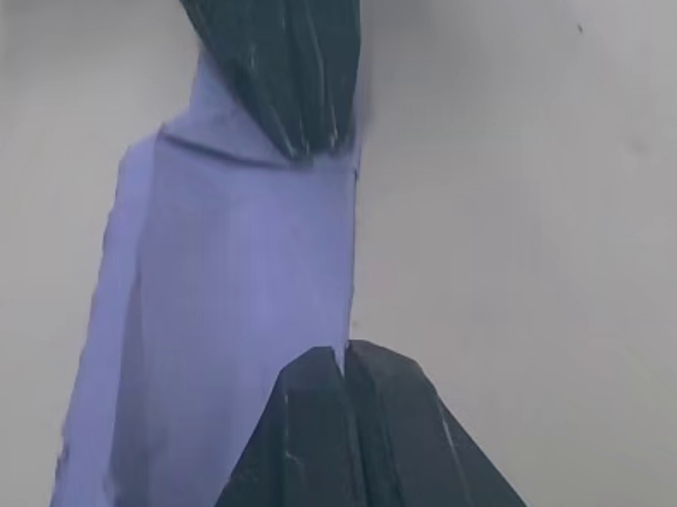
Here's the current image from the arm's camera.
Relative to the camera, point (553,38) is deeper than point (279,6) by 1.3 in.
The distance from point (541,399) to point (100,262) is 2.9 in.
The scene depth at point (484,59) is 5.4 in.
Point (100,262) lies at roughly 4.3 in from the camera.
